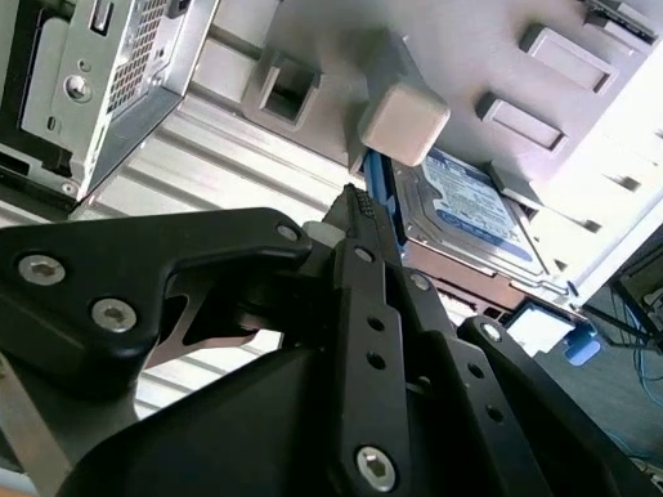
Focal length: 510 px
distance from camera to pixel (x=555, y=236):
39.5 cm
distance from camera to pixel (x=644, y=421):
161.6 cm
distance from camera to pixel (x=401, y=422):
7.4 cm
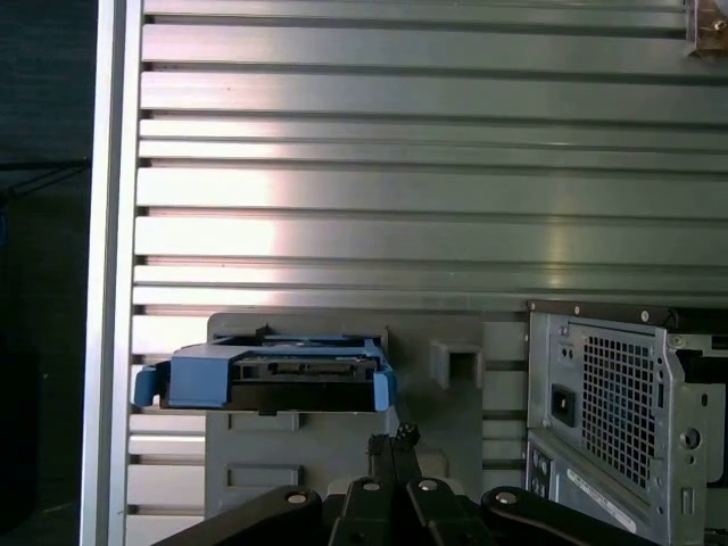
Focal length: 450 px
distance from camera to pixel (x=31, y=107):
118.4 cm
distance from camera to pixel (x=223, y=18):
36.6 cm
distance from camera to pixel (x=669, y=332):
19.7 cm
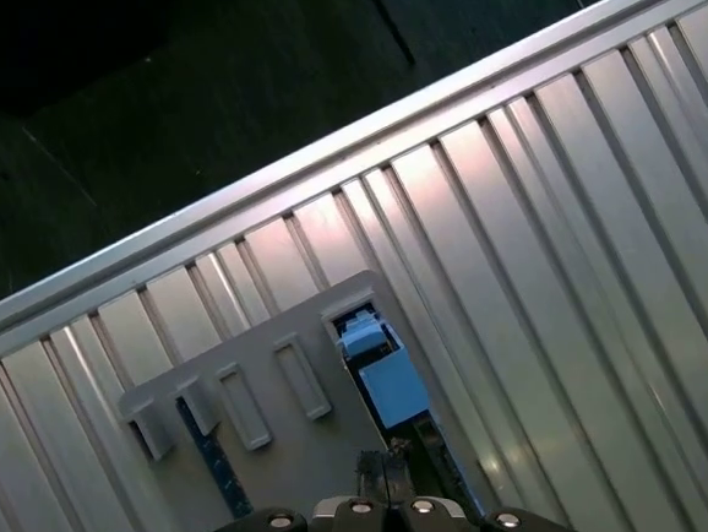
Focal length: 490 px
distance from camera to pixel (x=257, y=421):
33.3 cm
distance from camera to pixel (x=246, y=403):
33.3 cm
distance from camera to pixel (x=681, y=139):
35.5 cm
